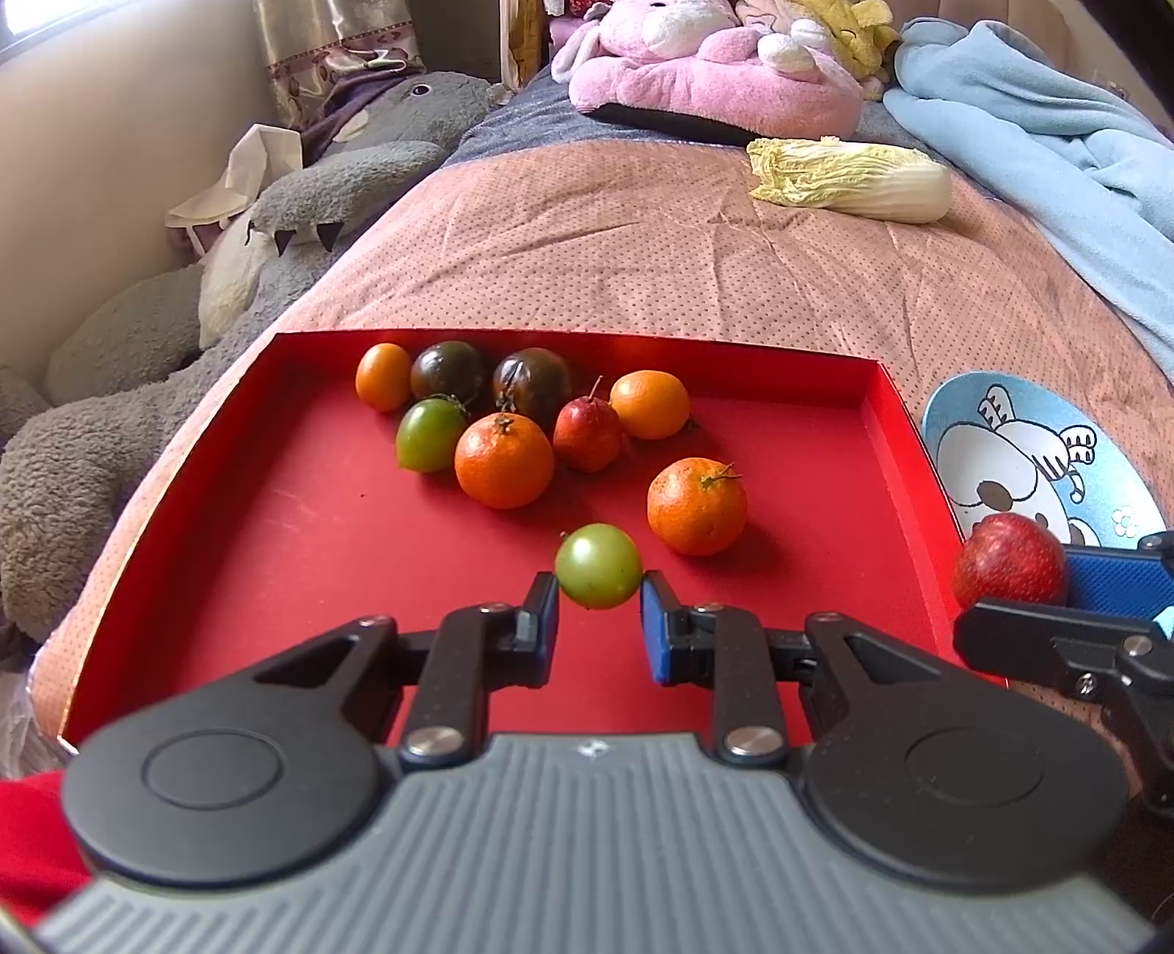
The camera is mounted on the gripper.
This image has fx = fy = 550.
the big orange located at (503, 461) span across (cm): 4.0
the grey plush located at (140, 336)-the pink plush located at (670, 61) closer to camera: pink plush
